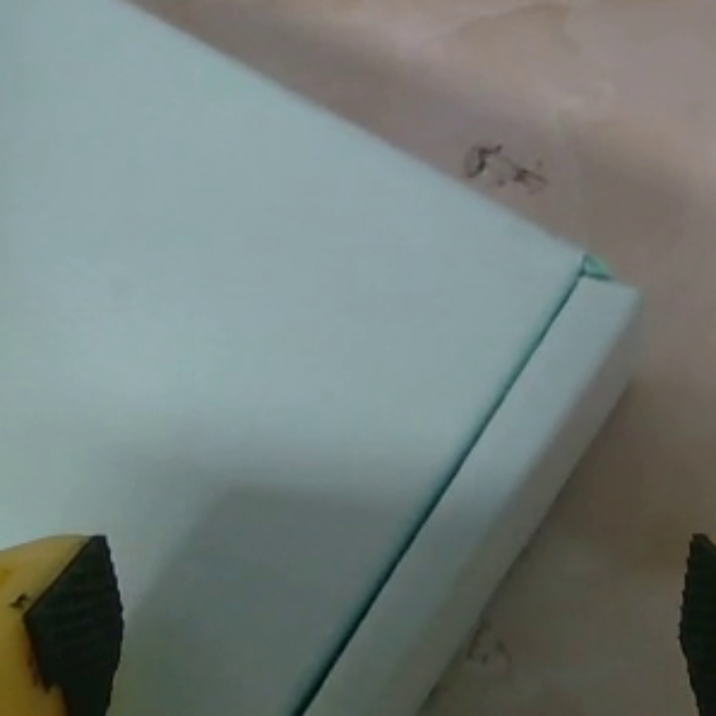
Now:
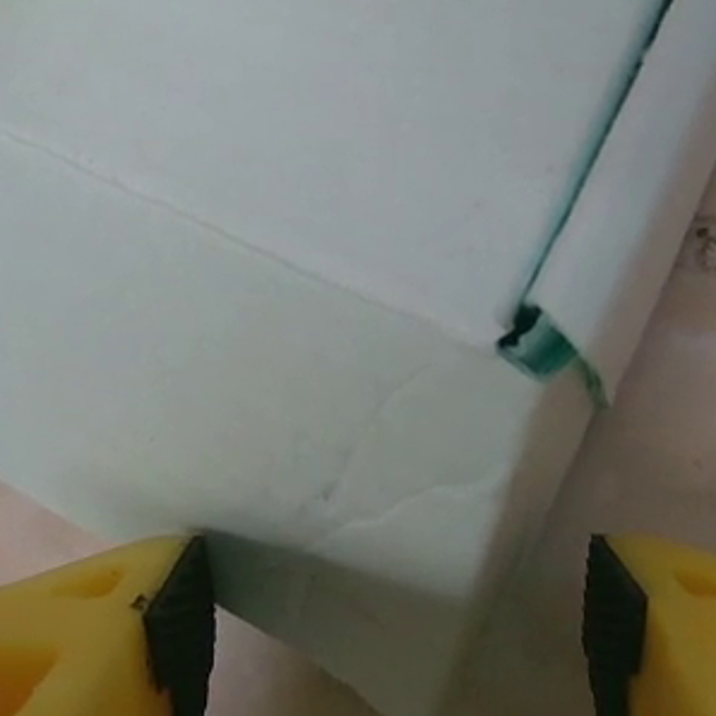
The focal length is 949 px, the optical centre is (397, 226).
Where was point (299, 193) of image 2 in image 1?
hidden
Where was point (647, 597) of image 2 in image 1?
on the gripper
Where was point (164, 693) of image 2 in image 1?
on the gripper
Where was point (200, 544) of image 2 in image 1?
on the gripper
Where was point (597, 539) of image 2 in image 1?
on the gripper
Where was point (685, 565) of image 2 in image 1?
on the gripper
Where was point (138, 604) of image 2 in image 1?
on the gripper
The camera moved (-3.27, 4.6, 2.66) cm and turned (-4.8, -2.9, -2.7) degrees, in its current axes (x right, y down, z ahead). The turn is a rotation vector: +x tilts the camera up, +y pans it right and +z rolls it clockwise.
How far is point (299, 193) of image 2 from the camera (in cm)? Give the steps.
Same point in image 1: hidden, so can't triangulate
Estimated depth ≈ 8.7 cm
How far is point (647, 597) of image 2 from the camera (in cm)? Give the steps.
Same point in image 1: it moves with the camera, so can't triangulate
Estimated depth ≈ 7.5 cm
